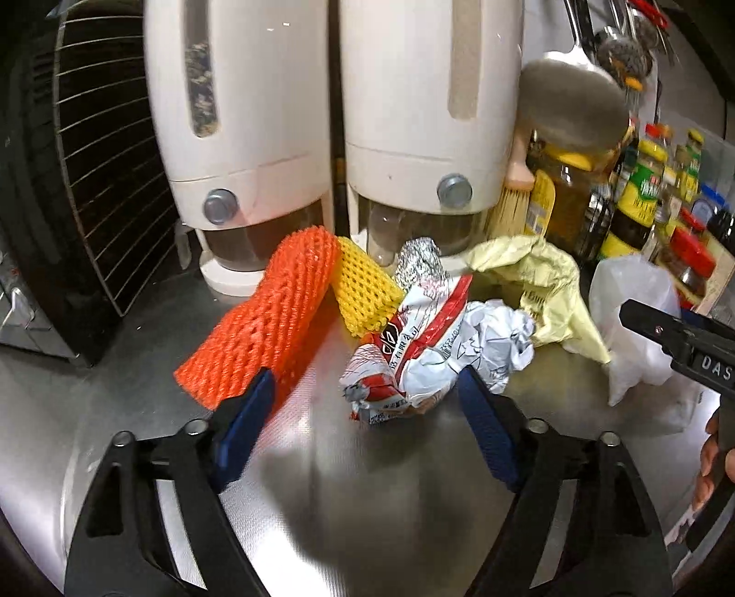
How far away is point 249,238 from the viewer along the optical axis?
22.1cm

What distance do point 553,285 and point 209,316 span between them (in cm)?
27.6

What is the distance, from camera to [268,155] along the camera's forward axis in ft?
0.562

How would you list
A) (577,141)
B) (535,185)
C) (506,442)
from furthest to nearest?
(535,185)
(577,141)
(506,442)

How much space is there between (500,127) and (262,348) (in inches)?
8.71

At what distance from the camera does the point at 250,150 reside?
0.161 meters

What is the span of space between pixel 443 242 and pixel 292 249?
0.139m

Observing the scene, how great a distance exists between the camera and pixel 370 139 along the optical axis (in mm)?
190

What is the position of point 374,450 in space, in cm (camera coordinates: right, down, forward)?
(0.4, 8.8, 14.3)

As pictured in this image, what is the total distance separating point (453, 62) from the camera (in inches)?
5.05

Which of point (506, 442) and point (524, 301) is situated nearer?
point (506, 442)

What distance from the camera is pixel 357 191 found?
23.6 centimetres

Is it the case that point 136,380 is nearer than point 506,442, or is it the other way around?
point 506,442

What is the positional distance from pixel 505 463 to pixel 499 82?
0.219 meters

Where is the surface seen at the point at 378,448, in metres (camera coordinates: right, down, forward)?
(0.006, 0.087, 0.144)

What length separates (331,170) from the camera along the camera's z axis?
0.241m

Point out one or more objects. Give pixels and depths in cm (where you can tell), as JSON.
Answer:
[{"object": "orange foam net", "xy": [271, 317]}, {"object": "crumpled red-and-white wrapper", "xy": [413, 354], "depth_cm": 15.1}, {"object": "foil ball", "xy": [420, 262], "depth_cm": 21.2}, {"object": "pale yellow crumpled sheet", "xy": [546, 285], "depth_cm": 16.6}, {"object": "yellow net", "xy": [363, 294]}, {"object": "steel counter", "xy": [390, 505], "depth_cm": 11.8}]

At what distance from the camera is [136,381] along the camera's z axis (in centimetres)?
16.5
